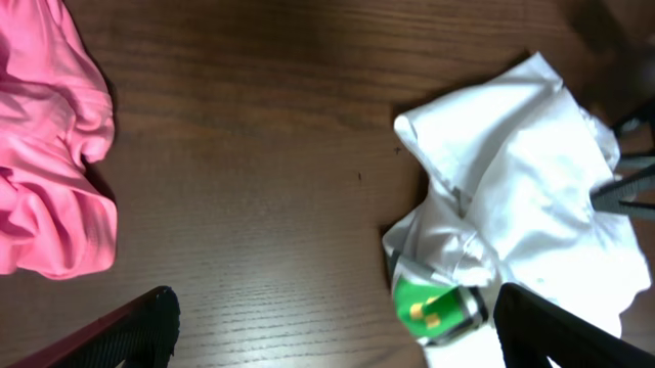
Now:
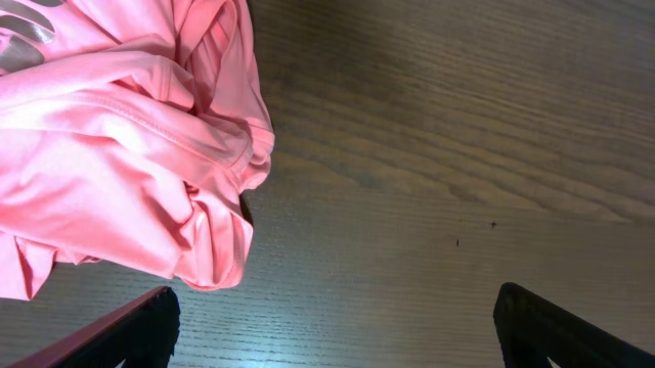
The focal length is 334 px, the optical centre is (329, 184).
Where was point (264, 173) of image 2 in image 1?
[100, 138]
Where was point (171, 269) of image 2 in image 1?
[5, 263]
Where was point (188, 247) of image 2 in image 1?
[29, 235]
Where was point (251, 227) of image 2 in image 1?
[110, 201]
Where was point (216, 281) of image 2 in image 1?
[71, 266]
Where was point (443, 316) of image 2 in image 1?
[359, 257]
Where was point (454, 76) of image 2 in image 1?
out of view
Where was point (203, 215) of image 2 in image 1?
[33, 196]
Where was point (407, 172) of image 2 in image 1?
[284, 110]
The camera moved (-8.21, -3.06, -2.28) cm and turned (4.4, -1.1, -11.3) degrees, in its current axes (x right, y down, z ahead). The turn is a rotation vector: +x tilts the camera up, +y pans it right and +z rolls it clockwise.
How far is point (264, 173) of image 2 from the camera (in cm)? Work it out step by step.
Match in image 1: (100, 138)
Lens distortion: small
Without the rotation = (100, 138) rotated by (-4.4, 1.1, 11.3) degrees = (123, 122)
Disparity in x = 123 - 264 = -141 px
Pixels from centre = 123 - 329 = -206 px
Depth = (focal length × move right - pixels from centre × move ahead) / disparity = (334 × (-8.21) - (-206) × (-2.28)) / (-141) = (-2742.14 - 469.68) / (-141) = -3211.82 / (-141) = 22.8 cm
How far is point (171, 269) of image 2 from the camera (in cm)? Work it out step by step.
Match in image 1: (5, 263)
Lens distortion: small
Without the rotation = (5, 263) rotated by (-4.4, 1.1, 11.3) degrees = (1, 224)
Disparity in x = 1 - 171 = -170 px
Pixels from centre = 1 - 329 = -328 px
Depth = (focal length × move right - pixels from centre × move ahead) / disparity = (334 × (-8.21) - (-328) × (-2.28)) / (-170) = (-2742.14 - 747.84) / (-170) = -3489.98 / (-170) = 20.5 cm
